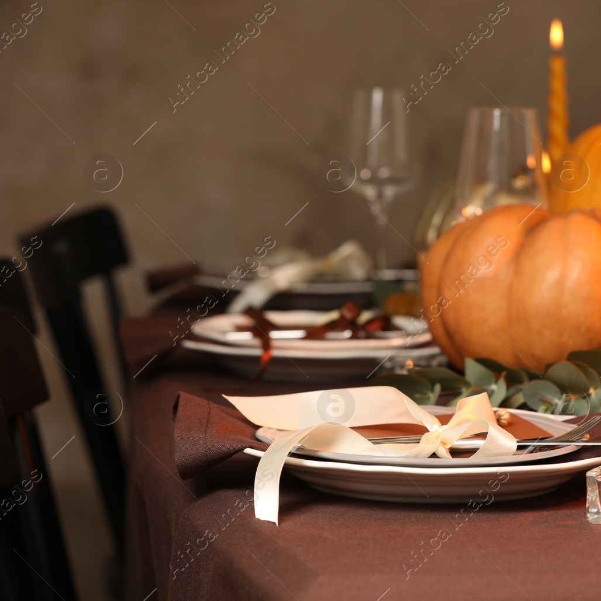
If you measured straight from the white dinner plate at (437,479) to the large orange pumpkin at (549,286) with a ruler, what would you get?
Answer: 15.6 inches
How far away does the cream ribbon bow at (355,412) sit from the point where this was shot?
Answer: 40.1 inches
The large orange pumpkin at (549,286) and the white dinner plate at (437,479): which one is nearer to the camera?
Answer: the white dinner plate
